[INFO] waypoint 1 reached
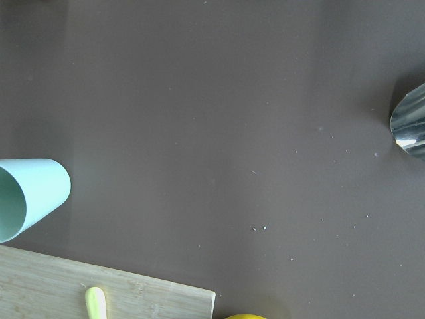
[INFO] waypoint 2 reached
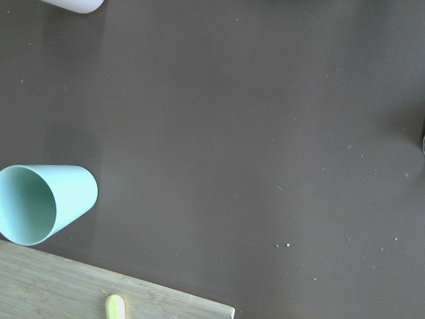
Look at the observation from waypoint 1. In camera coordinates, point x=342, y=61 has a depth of 29.1 centimeters.
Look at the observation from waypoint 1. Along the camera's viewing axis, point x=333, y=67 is 29.3 centimeters out.
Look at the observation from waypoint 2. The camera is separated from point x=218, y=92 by 31.9 centimeters.
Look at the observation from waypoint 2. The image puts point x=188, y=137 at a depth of 33.1 centimeters.
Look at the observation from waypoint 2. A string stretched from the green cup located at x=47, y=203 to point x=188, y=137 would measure 18.1 centimeters.
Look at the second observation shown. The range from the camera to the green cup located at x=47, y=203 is 35.2 centimeters.
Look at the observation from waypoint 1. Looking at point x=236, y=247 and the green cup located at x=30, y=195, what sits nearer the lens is the green cup located at x=30, y=195.
